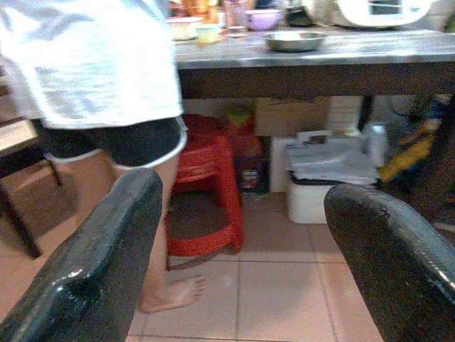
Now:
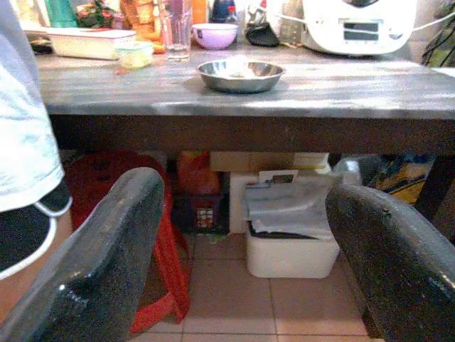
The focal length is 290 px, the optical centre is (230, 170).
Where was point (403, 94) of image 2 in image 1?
[419, 48]
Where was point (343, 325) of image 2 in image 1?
hidden
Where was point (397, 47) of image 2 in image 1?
[416, 18]
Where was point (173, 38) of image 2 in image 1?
[233, 21]
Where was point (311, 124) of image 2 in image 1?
[349, 70]
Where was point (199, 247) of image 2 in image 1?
[245, 203]
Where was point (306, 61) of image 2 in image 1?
[338, 34]
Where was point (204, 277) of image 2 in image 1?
[252, 224]
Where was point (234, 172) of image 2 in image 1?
[276, 136]
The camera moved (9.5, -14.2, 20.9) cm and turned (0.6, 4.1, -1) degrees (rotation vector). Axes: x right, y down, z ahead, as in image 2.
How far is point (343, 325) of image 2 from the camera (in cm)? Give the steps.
In image 1: hidden, so can't triangulate
Estimated depth ≈ 89.5 cm
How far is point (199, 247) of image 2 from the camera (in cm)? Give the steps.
In image 1: (245, 203)
Lens distortion: small
Corrected for the turn = (245, 203) rotated by (-0.6, -4.1, 1) degrees = (224, 206)
Parallax in y = 206 - 247 = -41 px
Pixels from centre = 206 - 170 = 36 px
Depth = (focal length · move down - pixels from centre · move ahead) / parallax = (290 · (-14.2) - 36 · 20.9) / (-41) = (-4118 - 752.4) / (-41) = -4870.4 / (-41) = 118.8 cm
